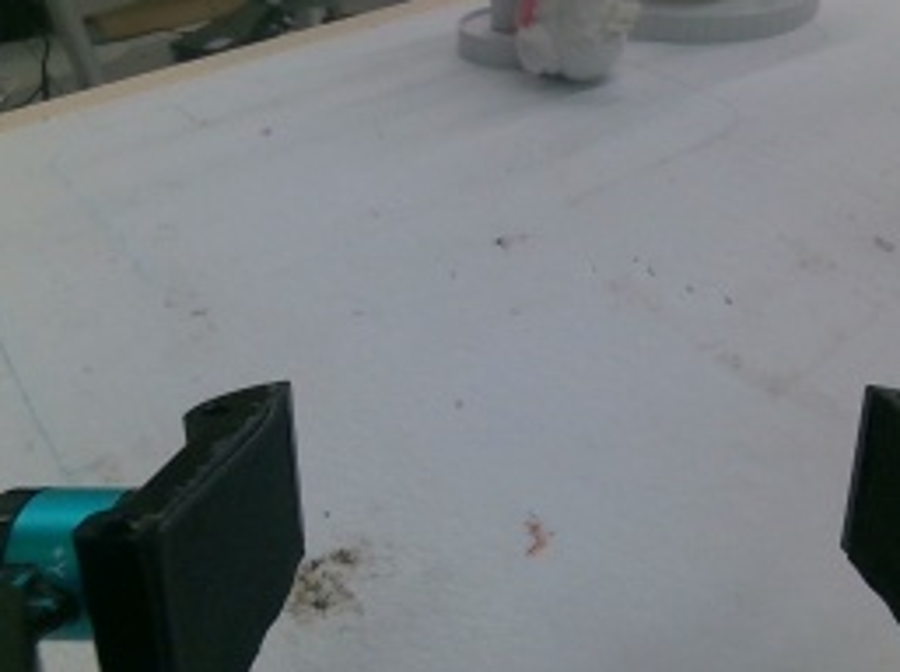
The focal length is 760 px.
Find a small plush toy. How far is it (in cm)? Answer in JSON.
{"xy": [576, 15], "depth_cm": 37.1}
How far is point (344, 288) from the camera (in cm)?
27.7
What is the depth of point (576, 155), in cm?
34.4
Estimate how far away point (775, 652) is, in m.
0.17
